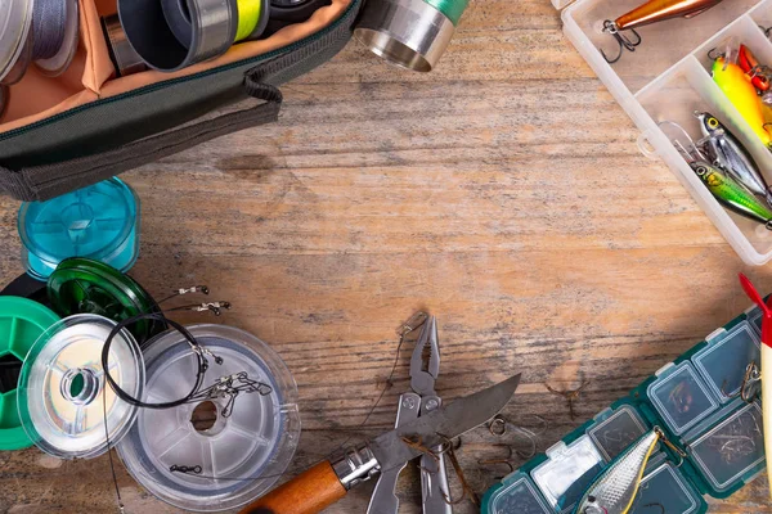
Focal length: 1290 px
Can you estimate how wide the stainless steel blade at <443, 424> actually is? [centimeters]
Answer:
approx. 1.7 cm
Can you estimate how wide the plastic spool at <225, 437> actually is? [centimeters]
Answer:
approx. 9.7 cm
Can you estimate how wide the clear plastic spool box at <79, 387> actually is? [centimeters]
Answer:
approx. 7.3 cm
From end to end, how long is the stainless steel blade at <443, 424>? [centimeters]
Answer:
approx. 8.4 cm
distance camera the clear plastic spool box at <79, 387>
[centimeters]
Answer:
approx. 65.2 cm
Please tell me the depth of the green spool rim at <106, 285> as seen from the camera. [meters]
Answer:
approx. 0.654 m
